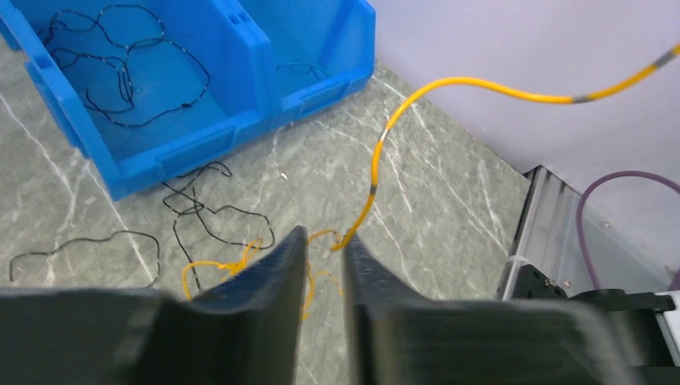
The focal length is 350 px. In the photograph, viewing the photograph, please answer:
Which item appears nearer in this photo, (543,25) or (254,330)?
(254,330)

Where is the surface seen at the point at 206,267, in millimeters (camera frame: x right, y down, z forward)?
(-118, 64, 306)

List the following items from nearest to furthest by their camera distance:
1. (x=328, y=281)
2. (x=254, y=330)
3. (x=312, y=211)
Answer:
(x=254, y=330) < (x=328, y=281) < (x=312, y=211)

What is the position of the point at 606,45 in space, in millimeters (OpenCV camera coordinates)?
(311, -174, 398)

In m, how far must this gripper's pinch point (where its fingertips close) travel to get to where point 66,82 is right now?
0.202

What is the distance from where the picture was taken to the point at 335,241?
14.29 inches

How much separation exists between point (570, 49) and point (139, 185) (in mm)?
498

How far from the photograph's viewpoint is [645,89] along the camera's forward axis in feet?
1.340

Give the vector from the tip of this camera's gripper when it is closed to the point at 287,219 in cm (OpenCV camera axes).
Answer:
(-4.7, 0.8, 20.5)

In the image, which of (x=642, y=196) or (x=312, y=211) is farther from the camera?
(x=642, y=196)

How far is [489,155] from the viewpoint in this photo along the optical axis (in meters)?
0.515

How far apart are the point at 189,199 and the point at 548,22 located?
1.491ft

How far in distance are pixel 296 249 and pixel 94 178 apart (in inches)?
11.06

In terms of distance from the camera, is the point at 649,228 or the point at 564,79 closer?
the point at 564,79

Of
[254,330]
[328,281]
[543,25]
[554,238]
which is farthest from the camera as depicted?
[554,238]

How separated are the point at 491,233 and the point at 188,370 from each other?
0.465 metres

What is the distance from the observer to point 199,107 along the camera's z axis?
1.206ft

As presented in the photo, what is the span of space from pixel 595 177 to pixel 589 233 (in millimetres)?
85

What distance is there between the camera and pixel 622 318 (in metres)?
0.268

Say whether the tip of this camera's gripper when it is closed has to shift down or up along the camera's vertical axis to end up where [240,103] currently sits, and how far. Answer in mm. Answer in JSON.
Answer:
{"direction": "up", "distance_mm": 109}

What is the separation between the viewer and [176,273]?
0.967ft

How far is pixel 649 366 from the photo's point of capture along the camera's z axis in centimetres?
25.0

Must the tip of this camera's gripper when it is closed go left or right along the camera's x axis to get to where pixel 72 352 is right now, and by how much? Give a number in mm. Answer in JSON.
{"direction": "left", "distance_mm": 18}

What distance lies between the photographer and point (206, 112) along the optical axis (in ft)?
1.207

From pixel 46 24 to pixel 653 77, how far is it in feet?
2.137

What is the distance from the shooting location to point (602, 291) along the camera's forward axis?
0.953 ft

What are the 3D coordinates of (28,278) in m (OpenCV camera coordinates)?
(-0.234, 0.063, 0.257)
